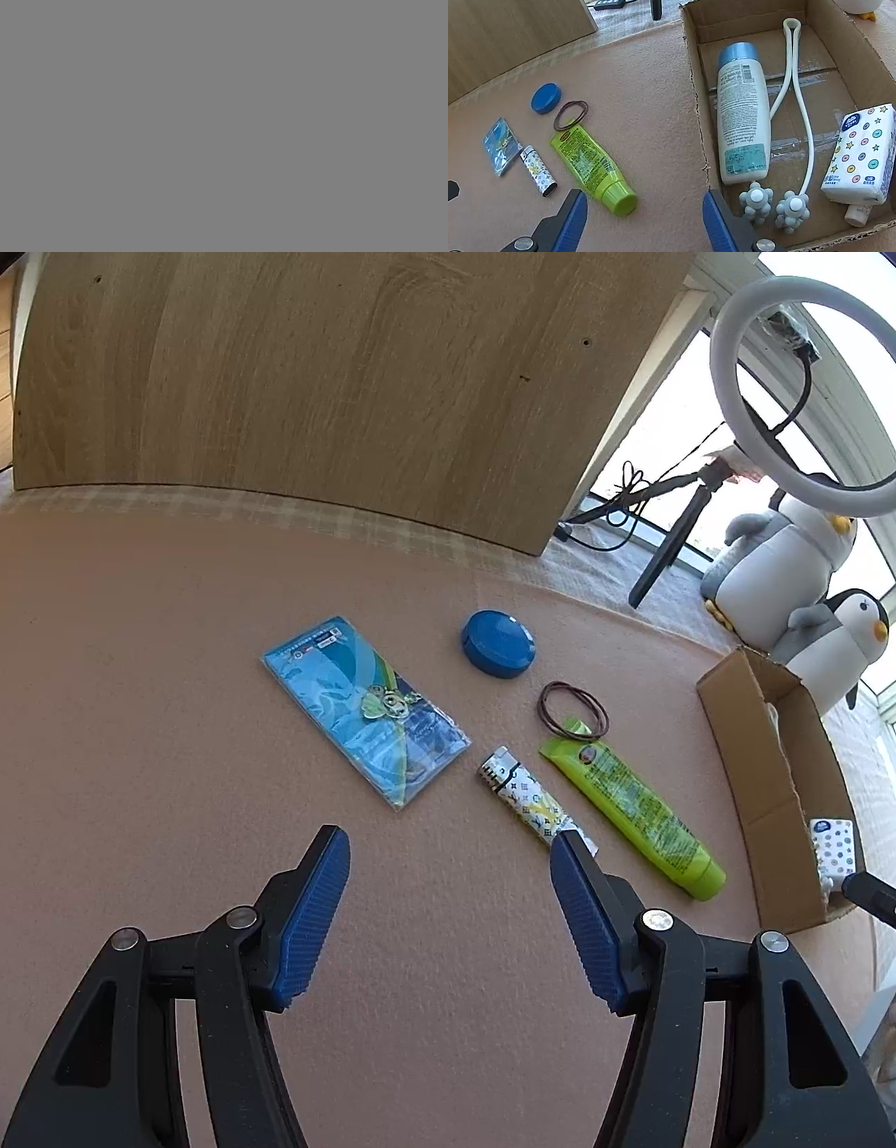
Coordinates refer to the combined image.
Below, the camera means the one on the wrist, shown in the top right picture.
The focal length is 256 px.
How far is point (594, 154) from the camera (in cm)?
26.4
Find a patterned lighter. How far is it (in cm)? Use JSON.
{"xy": [539, 173], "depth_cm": 28.3}
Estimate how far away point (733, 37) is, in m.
0.285
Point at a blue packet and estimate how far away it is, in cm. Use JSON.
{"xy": [501, 146], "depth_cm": 34.4}
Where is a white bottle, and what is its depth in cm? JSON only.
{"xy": [742, 111], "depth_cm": 19.1}
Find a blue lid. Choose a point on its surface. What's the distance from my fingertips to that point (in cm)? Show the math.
Where the fingertips would meet: pixel (646, 199), depth ≈ 12.9 cm
Blue lid: pixel (547, 98), depth ≈ 34.7 cm
Forward = object depth - fingertip depth = 34.7 - 12.9 = 21.8 cm
Right of the fingertips ≈ -14.0 cm
Down from the fingertips ≈ -8.0 cm
Straight-line distance = √(forward² + right² + down²) = √(21.8² + (-14.0)² + (-8.0)²) = 27.1 cm
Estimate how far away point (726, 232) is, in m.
0.082
